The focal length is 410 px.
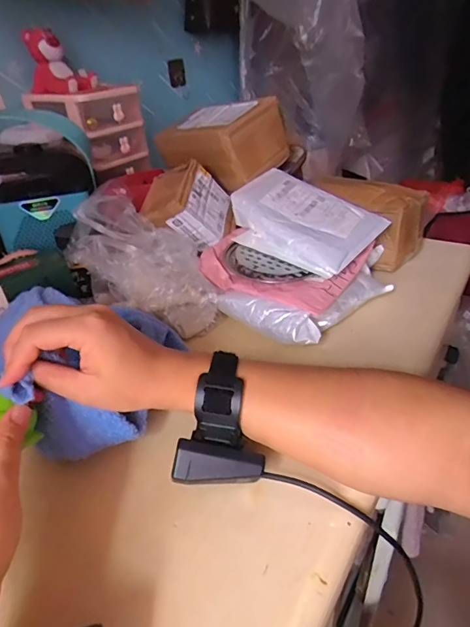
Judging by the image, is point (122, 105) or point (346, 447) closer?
point (346, 447)

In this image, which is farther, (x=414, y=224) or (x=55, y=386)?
(x=414, y=224)

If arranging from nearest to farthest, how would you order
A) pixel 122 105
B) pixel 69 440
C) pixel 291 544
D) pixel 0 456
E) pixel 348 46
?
pixel 0 456
pixel 291 544
pixel 69 440
pixel 122 105
pixel 348 46

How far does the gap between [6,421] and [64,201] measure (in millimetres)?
379

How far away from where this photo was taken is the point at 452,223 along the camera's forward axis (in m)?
1.092

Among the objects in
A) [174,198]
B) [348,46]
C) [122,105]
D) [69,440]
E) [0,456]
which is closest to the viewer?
[0,456]

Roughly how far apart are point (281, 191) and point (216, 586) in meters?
0.466

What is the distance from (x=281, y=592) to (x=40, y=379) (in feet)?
0.740

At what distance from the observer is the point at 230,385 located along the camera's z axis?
31.7 centimetres

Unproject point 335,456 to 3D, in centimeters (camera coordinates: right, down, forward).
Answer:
(7.5, 10.7, 30.8)

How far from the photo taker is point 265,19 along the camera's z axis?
2.520 ft

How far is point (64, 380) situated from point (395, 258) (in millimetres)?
473

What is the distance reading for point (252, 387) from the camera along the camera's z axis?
32.1cm

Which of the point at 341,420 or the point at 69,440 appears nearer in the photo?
the point at 341,420

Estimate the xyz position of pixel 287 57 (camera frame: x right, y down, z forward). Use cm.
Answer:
(10.7, -52.0, 83.7)

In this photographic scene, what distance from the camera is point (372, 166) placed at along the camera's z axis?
66.29 inches

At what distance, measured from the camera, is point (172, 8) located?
0.885 metres

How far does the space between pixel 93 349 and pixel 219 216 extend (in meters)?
0.359

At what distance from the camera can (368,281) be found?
53.3 cm

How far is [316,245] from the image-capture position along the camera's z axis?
500mm

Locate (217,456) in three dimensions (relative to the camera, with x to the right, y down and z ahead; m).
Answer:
(-0.014, 0.110, 0.317)

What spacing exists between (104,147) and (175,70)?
14.48 inches

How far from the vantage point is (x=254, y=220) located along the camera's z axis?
55.6cm
